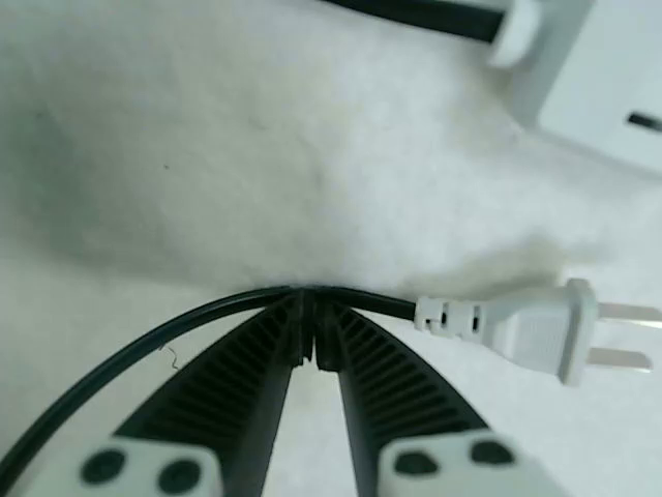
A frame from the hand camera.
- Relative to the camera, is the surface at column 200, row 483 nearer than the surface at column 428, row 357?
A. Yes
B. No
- A. Yes
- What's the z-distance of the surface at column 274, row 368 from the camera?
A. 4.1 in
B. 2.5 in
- A. 4.1 in
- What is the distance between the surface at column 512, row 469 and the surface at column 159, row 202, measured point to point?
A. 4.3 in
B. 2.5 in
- A. 4.3 in
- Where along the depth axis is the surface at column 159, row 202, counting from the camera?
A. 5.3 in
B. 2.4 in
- A. 5.3 in
